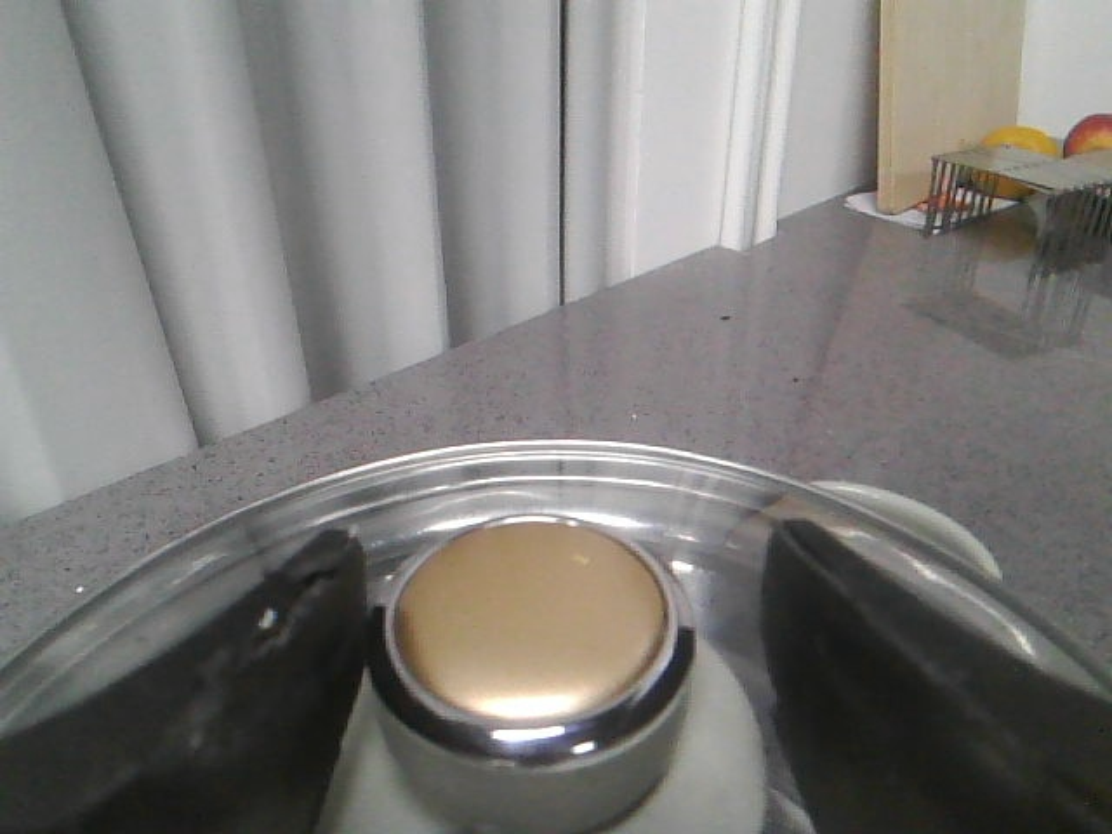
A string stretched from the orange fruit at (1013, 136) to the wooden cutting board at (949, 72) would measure 5.0 in.
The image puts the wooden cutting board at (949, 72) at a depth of 33.8 in.
